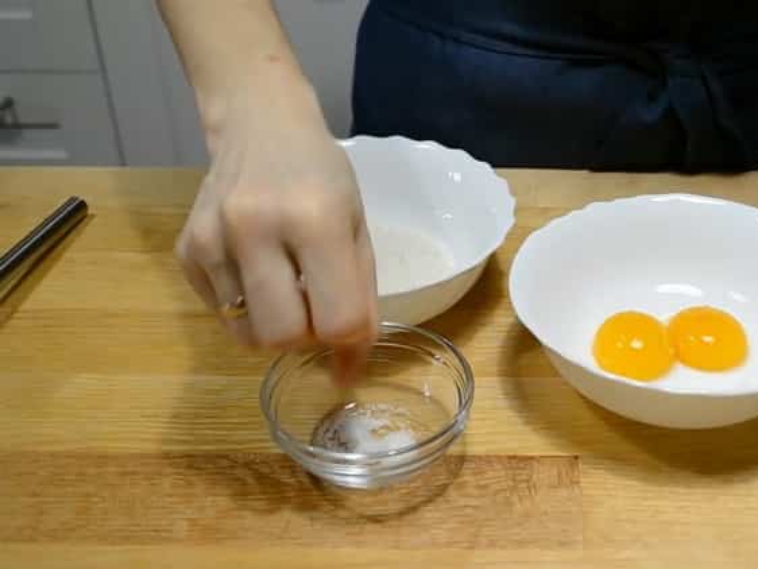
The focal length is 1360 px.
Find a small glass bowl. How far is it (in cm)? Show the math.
Location: (376, 398)
Edges: (269, 428), (474, 387)
Apparent span = sqrt((474 - 269)^2 + (428 - 387)^2) = 209 px
True span ≈ 9.8 cm
Depth = focal length * true span / apparent span = 1360 * 9.8 / 209 = 63.8 cm
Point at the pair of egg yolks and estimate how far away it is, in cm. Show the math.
Location: (669, 343)
Edges: (594, 347), (746, 339)
Apparent span = sqrt((746 - 594)^2 + (347 - 339)^2) = 152 px
True span ≈ 7.5 cm
Depth = focal length * true span / apparent span = 1360 * 7.5 / 152 = 67.1 cm
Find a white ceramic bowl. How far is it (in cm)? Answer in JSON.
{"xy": [677, 278], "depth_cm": 72.0}
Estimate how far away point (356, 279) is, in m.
0.57
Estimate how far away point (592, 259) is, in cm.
70.7
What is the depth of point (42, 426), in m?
0.63
